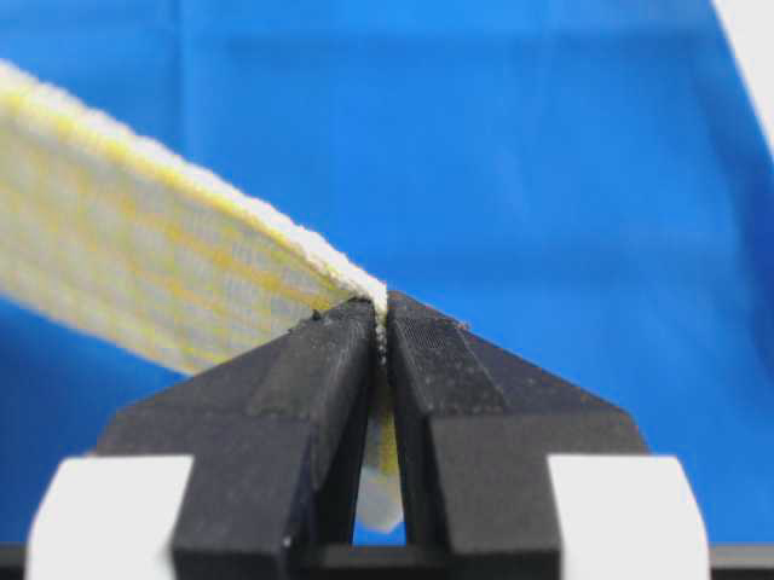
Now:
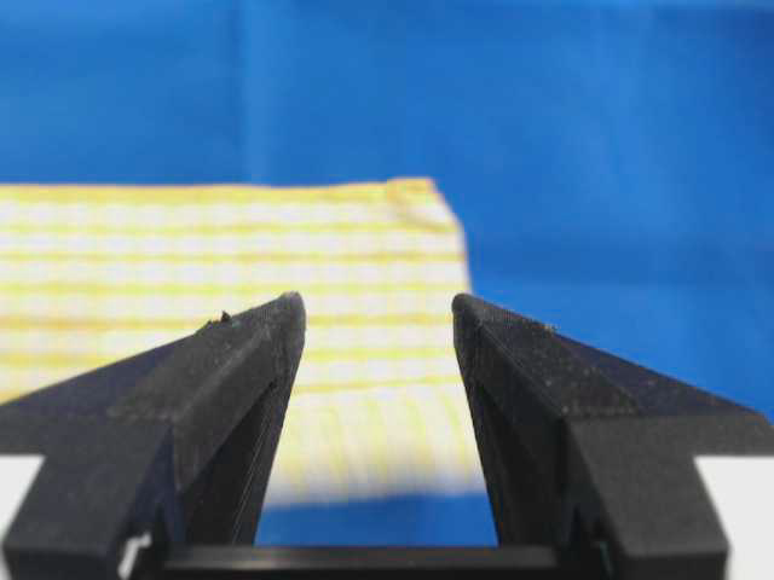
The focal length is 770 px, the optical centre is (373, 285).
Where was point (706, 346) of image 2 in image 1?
[627, 325]
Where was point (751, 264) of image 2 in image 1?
[664, 249]
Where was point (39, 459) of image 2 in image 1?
on the gripper
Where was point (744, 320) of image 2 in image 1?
[661, 300]
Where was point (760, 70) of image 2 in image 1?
[660, 79]
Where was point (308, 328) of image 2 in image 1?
hidden
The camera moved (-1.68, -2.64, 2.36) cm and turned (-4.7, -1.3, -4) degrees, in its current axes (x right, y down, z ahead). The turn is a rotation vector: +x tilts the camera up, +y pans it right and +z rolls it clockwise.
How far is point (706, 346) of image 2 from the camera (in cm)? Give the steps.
Same point in image 1: (627, 325)
Lens distortion: small
Corrected for the turn = (627, 325) rotated by (4.7, 1.3, 4) degrees = (645, 280)
Parallax in y = 280 - 346 = -66 px
Pixels from centre = 280 - 285 = -5 px
Depth = (focal length * move down - pixels from centre * move ahead) / parallax = (770 * (-2.64) - (-5) * 2.36) / (-66) = (-2032.8 - (-11.8)) / (-66) = -2021 / (-66) = 30.6 cm
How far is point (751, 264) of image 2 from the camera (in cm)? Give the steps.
Same point in image 1: (664, 249)
Lens distortion: small
Corrected for the turn = (664, 249) rotated by (4.7, 1.3, 4) degrees = (690, 206)
Parallax in x = 690 - 751 = -61 px
Pixels from centre = 690 - 373 = 317 px
Depth = (focal length * move right - pixels from centre * move ahead) / parallax = (770 * (-1.68) - 317 * 2.36) / (-61) = (-1293.6 - 748.12) / (-61) = -2041.72 / (-61) = 33.5 cm
